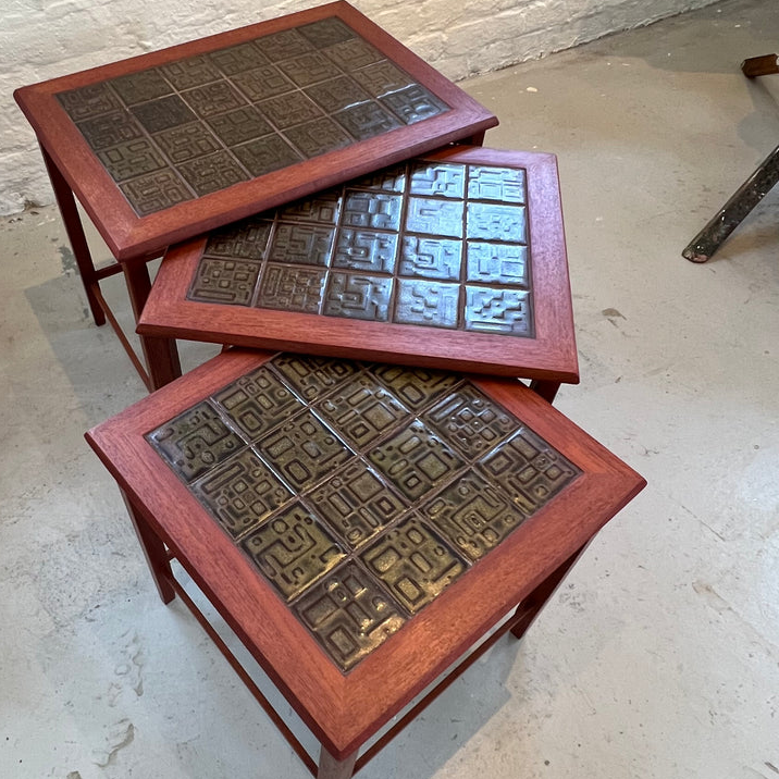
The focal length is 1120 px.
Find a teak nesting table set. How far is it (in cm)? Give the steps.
Position in the image: (335, 361)
Edge pixels: (231, 35), (433, 694)
Apparent span = √((433 - 231)² + (694 - 35)²) = 689 px
Real span ≈ 73.5 cm
Distance from the camera = focal length · real span / apparent span = 1120 · 73.5 / 689 = 119.5 cm
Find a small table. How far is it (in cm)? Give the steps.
Position in the image: (357, 523)
Edge pixels: (126, 497), (579, 549)
Apparent span = √((579 - 126)² + (549 - 497)²) = 456 px
Real span ≈ 44.1 cm
Distance from the camera = focal length · real span / apparent span = 1120 · 44.1 / 456 = 108.3 cm
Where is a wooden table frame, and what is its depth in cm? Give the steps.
Position in the image: (412, 645)
Edge pixels: (147, 558), (552, 593)
Apparent span = √((552 - 147)² + (593 - 558)²) = 407 px
Real span ≈ 38.0 cm
Distance from the camera = focal length · real span / apparent span = 1120 · 38.0 / 407 = 104.6 cm
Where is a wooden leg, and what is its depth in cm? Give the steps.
Position in the image: (74, 235)
Edge pixels: (44, 150), (102, 324)
Apparent span = √((102 - 44)² + (324 - 150)²) = 183 px
Real span ≈ 25.9 cm
Distance from the camera = focal length · real span / apparent span = 1120 · 25.9 / 183 = 158.5 cm
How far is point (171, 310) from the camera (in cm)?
120.7
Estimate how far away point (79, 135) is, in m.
1.347
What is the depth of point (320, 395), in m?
1.163
